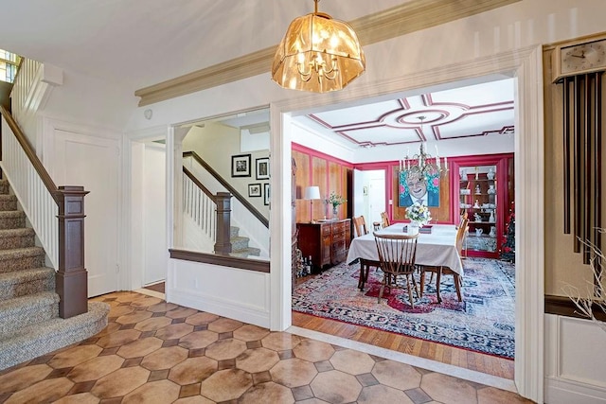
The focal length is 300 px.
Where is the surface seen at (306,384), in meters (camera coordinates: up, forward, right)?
(-1.29, 2.12, 0.02)

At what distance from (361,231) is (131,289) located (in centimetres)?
368

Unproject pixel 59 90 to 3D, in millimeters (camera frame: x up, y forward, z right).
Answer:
(1265, 3381, -2761)

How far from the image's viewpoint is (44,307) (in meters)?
2.79

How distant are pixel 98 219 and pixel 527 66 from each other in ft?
15.9

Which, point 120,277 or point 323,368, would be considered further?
point 120,277

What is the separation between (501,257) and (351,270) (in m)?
3.58

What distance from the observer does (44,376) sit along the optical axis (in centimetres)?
221

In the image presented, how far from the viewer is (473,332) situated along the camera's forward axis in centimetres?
289

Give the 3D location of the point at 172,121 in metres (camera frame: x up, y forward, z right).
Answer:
(1.01, 3.75, -1.63)

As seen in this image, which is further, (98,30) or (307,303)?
(307,303)

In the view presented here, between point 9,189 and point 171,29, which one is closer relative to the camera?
point 171,29

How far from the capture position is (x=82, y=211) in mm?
2971

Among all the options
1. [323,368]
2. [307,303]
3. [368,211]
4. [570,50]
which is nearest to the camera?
[570,50]

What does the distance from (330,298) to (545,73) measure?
10.3 feet

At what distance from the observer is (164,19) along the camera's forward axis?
8.18ft

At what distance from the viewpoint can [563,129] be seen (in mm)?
1869

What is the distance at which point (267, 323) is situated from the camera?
3.01 meters

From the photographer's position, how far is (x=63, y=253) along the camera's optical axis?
287 centimetres

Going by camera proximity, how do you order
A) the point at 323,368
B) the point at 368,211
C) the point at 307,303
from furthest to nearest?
the point at 368,211 → the point at 307,303 → the point at 323,368

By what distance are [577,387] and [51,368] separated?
12.1ft

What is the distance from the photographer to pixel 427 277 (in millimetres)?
4902

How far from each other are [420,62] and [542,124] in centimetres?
92
